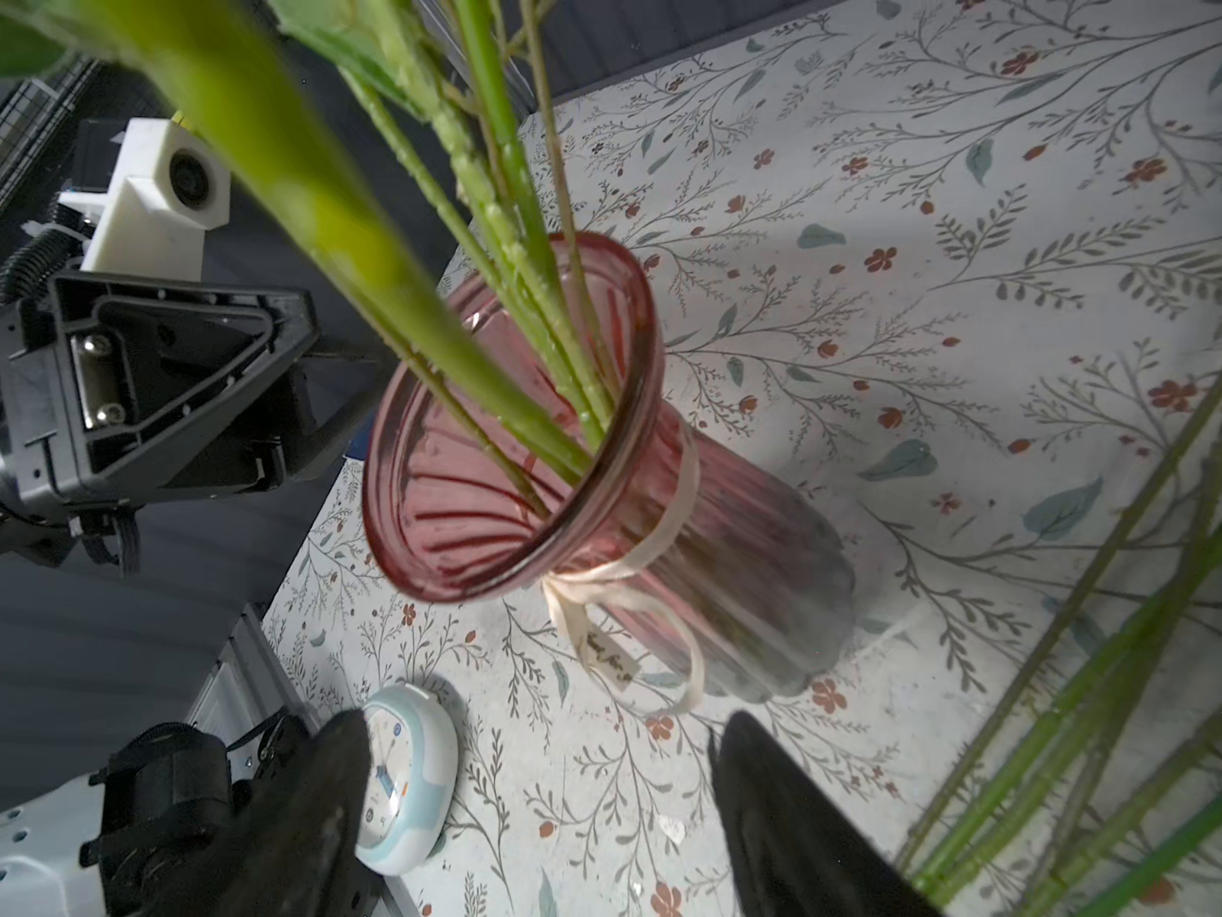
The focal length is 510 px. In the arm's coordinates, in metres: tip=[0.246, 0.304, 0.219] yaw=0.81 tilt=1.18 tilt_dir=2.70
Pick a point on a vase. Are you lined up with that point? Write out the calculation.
Vase: pixel (755, 578)
Spot straight below the gripper: (817, 790)
Error right in the image ≈ 0.022 m, after correcting for the viewing angle (in raw pixels, the point is left of the landing spot)
Error up in the image ≈ 0.054 m
Image right, in the arm's axes = (cos(yaw), sin(yaw)) = (cos(0.81), sin(0.81)) = (0.689, 0.724)
Image up, in the arm's axes = (-sin(yaw), cos(yaw)) = (-0.724, 0.689)
Move = error right · image right + error up · image up = 0.022 · (0.689, 0.724) + 0.054 · (-0.724, 0.689) = (-0.024, 0.053) m
Goal = tip + move = (0.246, 0.304) + (-0.024, 0.053) = (0.222, 0.357) m
Length of the move = √((-0.024)² + 0.053²) = 0.058 m
Lined up (within 0.02 m)? 0.058 ≥ 0.02, so no
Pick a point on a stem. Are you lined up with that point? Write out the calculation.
Stem: pixel (1137, 510)
Spot straight below the gripper: (817, 790)
Error right in the image ≈ 0.144 m
Error up in the image ≈ 0.082 m
Image right, in the arm's axes = (cos(yaw), sin(yaw)) = (cos(0.81), sin(0.81)) = (0.689, 0.724)
Image up, in the arm's axes = (-sin(yaw), cos(yaw)) = (-0.724, 0.689)
Move = error right · image right + error up · image up = 0.144 · (0.689, 0.724) + 0.082 · (-0.724, 0.689) = (0.040, 0.161) m
Goal = tip + move = (0.246, 0.304) + (0.040, 0.161) = (0.286, 0.465) m
Length of the move = √(0.040² + 0.161²) = 0.166 m
Lined up (within 0.02 m)? 0.166 ≥ 0.02, so no
